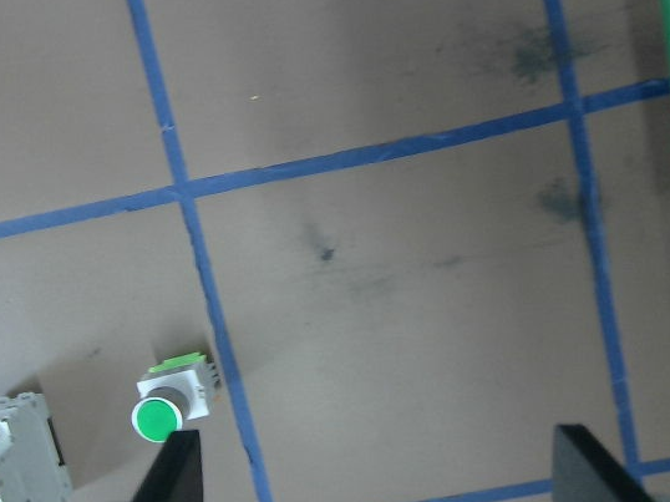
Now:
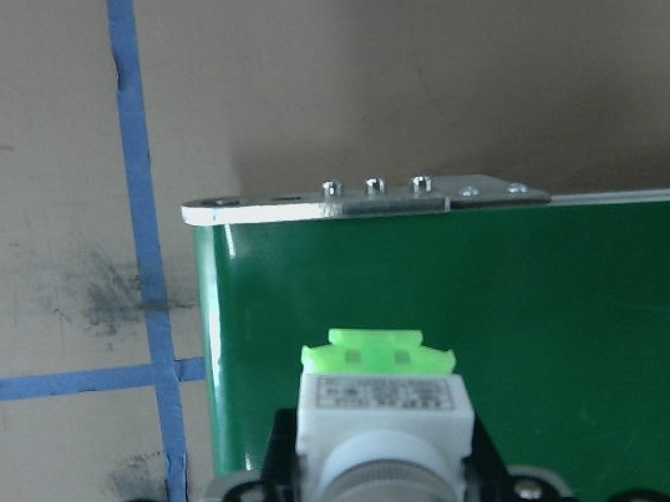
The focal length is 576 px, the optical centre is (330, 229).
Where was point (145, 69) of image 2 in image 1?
out of view
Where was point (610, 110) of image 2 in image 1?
out of view
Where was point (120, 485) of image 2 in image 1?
[544, 202]
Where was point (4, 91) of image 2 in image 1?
out of view
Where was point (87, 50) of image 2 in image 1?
out of view
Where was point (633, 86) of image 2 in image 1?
out of view
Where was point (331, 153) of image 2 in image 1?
out of view
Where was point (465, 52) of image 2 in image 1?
out of view
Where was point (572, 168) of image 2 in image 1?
out of view
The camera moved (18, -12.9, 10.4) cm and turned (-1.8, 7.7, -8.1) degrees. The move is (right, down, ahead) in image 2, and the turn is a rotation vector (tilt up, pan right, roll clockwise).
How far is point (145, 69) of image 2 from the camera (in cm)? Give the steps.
In image 1: out of view, so can't triangulate
Estimated depth: about 23.2 cm
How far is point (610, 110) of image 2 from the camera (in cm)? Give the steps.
In image 1: out of view, so can't triangulate
Estimated depth: about 24.8 cm
